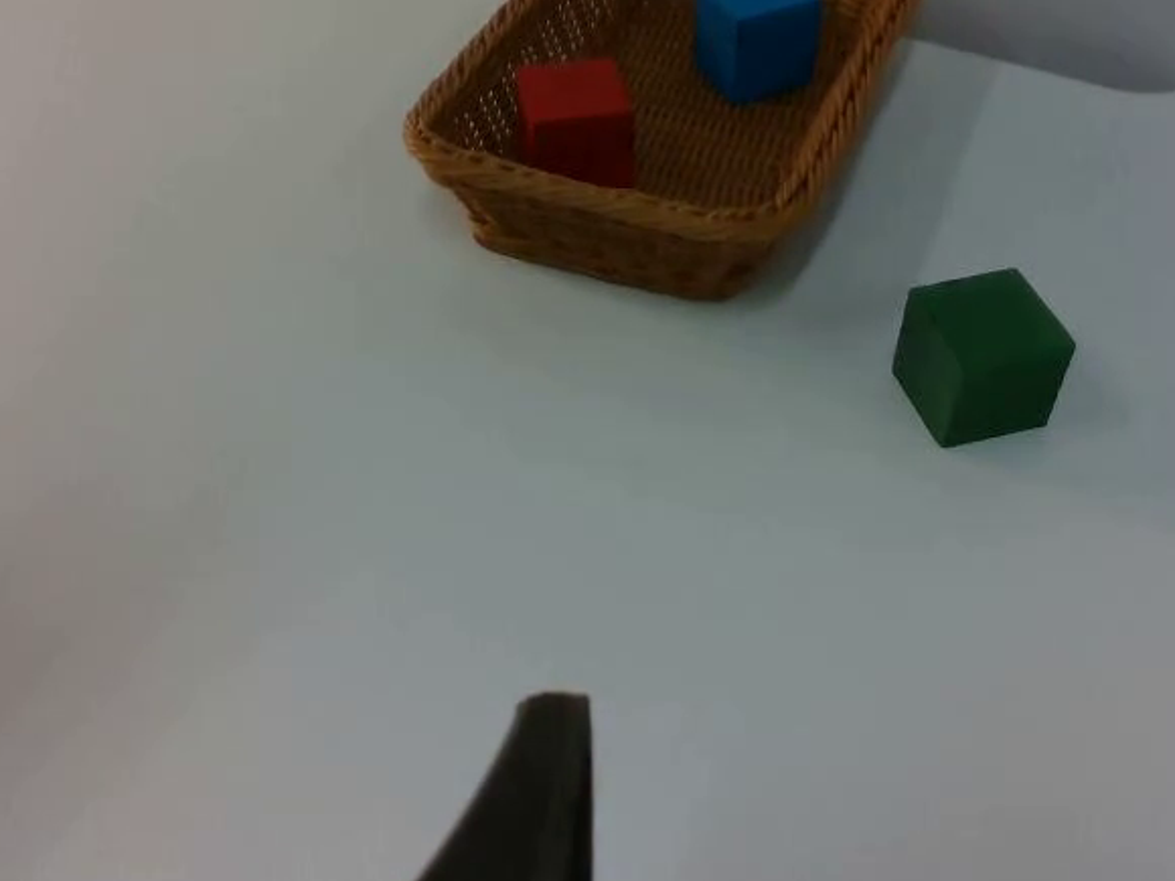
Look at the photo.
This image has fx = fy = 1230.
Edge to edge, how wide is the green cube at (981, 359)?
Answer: about 2.9 in
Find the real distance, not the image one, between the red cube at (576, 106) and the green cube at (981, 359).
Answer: about 8.9 in
